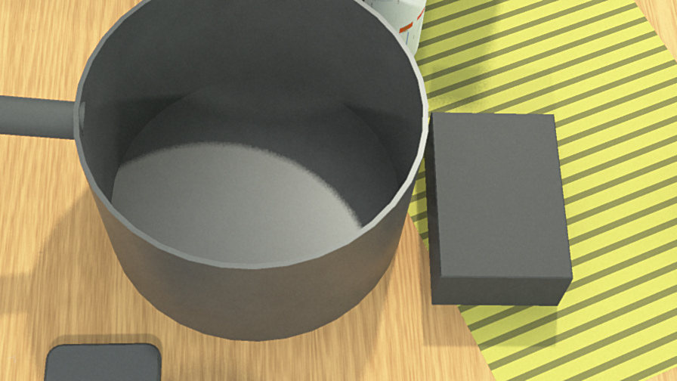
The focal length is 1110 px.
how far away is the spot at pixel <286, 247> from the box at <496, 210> 13.5 centimetres
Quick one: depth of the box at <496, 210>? 68.1 centimetres
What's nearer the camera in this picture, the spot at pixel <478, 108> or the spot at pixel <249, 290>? the spot at pixel <249, 290>
